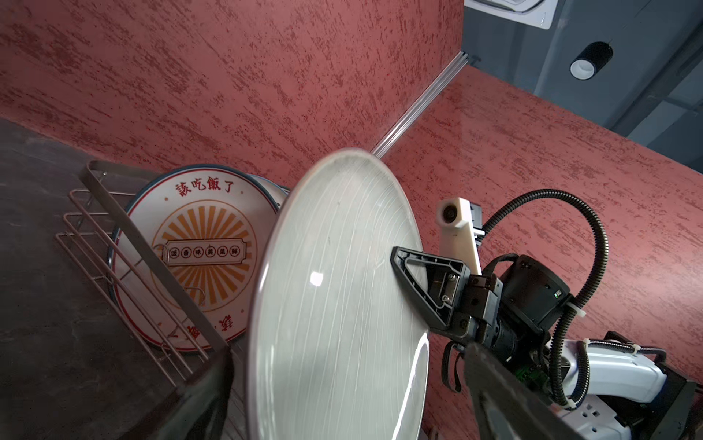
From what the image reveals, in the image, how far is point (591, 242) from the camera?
26.42 inches

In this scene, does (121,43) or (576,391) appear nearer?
(576,391)

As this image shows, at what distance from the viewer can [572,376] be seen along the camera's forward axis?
11.43 inches

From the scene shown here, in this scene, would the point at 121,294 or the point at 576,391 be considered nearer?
the point at 121,294

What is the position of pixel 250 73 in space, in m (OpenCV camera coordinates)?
(-0.213, -0.292, 0.533)

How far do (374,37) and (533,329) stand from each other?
0.702 m

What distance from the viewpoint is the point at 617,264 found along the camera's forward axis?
0.639 m

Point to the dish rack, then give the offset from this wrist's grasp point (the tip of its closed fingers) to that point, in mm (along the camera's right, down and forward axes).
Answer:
(155, 261), offset (-179, -13, 136)

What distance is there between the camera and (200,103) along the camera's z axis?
1.683 feet

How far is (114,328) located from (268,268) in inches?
11.94

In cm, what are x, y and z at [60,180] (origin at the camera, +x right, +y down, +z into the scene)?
(-41.2, -5.1, 35.1)

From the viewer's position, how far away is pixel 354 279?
0.516ft

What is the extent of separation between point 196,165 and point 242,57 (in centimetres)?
32.6

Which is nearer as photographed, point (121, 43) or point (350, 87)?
point (121, 43)

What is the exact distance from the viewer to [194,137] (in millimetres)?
549

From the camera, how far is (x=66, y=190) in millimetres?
348

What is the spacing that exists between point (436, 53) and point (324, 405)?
101.8 cm

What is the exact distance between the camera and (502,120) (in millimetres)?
850
